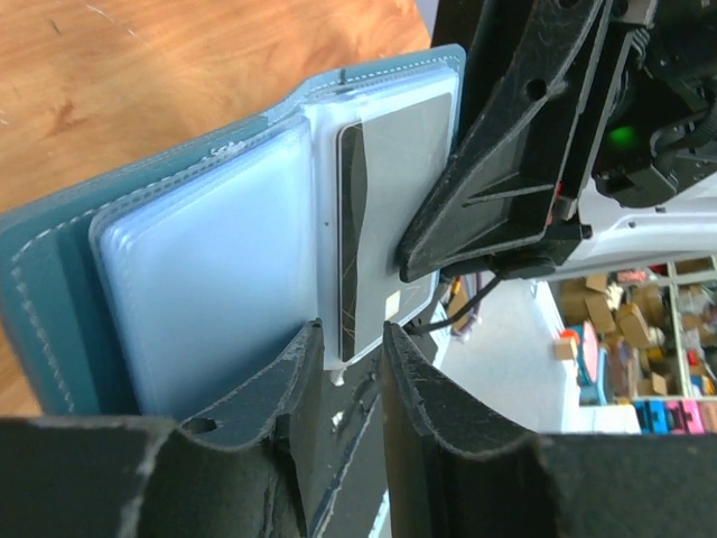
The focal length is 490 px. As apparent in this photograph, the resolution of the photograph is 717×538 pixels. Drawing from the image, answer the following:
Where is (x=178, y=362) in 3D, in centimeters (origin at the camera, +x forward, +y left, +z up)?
(10.4, 3.9, -2.0)

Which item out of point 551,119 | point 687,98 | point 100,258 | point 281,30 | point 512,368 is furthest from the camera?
point 512,368

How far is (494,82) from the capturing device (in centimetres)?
19.2

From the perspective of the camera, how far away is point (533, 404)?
0.706 metres

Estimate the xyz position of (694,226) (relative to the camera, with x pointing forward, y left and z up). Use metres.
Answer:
(0.402, -0.280, 0.035)

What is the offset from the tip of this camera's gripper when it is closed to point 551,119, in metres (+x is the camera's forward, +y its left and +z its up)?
(0.041, -0.078, 0.078)

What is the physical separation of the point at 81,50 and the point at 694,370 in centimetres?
475.6

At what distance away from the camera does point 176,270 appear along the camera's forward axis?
97mm

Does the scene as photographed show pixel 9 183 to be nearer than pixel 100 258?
No

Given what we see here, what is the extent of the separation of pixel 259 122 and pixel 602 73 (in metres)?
0.148

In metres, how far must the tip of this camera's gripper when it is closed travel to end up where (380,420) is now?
0.263

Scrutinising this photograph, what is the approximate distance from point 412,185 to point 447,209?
17mm

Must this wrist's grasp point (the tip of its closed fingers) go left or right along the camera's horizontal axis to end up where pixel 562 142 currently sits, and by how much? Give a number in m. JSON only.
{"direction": "right", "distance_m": 0.083}

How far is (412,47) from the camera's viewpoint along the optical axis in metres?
0.577

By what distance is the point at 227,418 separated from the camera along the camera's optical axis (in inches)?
2.95

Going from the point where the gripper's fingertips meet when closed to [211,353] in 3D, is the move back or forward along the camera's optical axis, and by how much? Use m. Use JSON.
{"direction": "back", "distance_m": 0.037}

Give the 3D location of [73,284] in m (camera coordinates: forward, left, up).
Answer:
(0.085, 0.050, -0.003)

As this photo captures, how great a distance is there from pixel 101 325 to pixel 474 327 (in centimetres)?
52.3

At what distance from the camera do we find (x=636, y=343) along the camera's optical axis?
4118 mm

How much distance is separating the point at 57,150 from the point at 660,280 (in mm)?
5056

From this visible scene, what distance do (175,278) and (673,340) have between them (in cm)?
488.0

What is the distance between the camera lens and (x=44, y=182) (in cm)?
21.8

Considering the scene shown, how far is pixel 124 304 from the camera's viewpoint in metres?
0.090

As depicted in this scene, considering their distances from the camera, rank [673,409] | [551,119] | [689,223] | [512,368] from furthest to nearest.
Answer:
1. [673,409]
2. [512,368]
3. [689,223]
4. [551,119]

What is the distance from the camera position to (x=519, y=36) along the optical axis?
187 mm

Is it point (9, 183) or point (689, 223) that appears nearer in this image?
point (9, 183)

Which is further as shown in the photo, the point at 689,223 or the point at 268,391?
the point at 689,223
